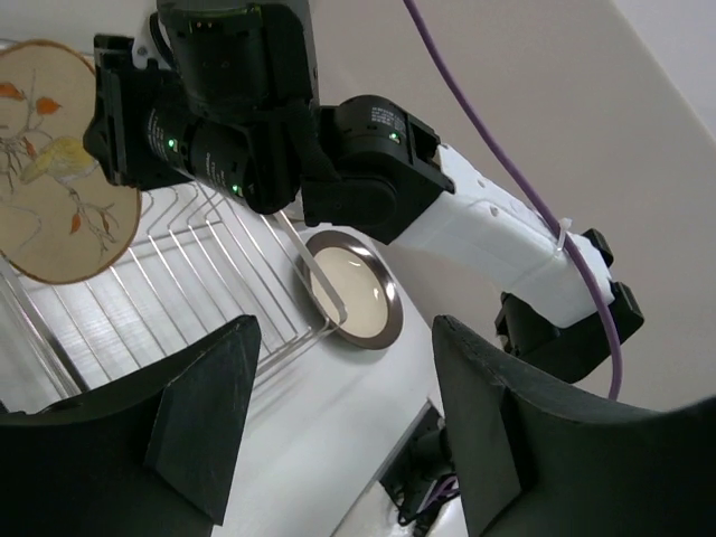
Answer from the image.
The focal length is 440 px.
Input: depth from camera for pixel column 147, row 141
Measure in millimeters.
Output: 290 millimeters
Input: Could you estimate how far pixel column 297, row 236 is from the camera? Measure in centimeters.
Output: 63.2 centimeters
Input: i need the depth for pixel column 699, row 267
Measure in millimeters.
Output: 669 millimeters
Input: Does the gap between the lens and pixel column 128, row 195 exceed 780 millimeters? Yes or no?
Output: no
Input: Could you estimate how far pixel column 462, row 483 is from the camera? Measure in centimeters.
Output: 11.2 centimeters
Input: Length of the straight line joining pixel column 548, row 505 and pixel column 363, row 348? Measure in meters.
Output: 0.629 meters
